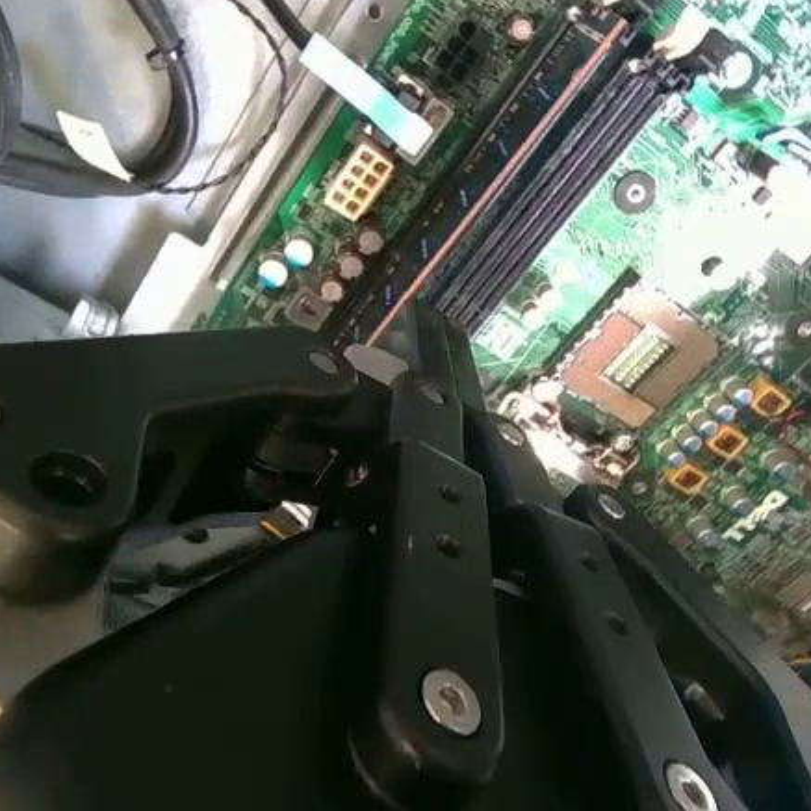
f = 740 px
* **the square processor socket @ [646, 347] depth (from camera):** 9.0 inches
* **width of the square processor socket @ [646, 347] in scene:** 1.6 inches
* **camera range to the green motherboard:** 8.9 inches
